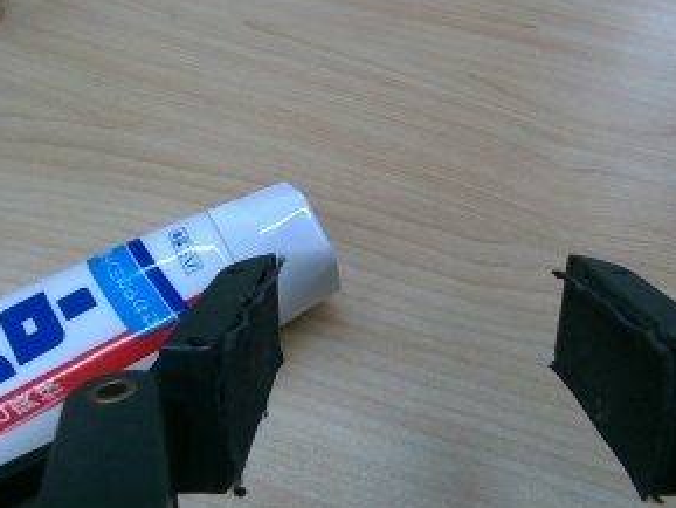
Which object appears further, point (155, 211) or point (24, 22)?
point (24, 22)

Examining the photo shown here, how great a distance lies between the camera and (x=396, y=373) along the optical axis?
15.2 centimetres

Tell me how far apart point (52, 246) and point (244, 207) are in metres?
0.081

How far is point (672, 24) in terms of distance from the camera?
0.893 ft

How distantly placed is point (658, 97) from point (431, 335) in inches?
6.97

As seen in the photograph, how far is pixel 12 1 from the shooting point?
0.266 meters

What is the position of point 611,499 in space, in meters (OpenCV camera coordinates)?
(0.074, 0.066, 0.130)

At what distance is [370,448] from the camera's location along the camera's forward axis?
5.47 inches

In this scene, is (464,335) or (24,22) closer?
(464,335)

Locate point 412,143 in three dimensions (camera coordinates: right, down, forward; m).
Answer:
(0.032, -0.046, 0.210)

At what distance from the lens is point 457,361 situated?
154mm

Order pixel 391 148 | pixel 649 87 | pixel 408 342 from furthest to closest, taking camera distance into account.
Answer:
pixel 649 87 > pixel 391 148 > pixel 408 342

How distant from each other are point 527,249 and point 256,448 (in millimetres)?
113

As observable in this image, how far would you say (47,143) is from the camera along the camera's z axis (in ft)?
0.678

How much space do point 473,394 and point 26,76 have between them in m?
0.228

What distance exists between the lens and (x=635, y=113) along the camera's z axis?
225 millimetres

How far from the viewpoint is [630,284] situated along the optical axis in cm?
8.6

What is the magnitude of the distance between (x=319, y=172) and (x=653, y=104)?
16.4cm

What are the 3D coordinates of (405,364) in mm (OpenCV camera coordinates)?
(21, 33, 153)

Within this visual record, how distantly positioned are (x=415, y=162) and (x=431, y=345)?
3.16 inches

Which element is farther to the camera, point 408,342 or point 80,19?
point 80,19

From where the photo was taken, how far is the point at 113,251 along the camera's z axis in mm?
135

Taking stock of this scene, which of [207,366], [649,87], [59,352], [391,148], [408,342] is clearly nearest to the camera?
[207,366]
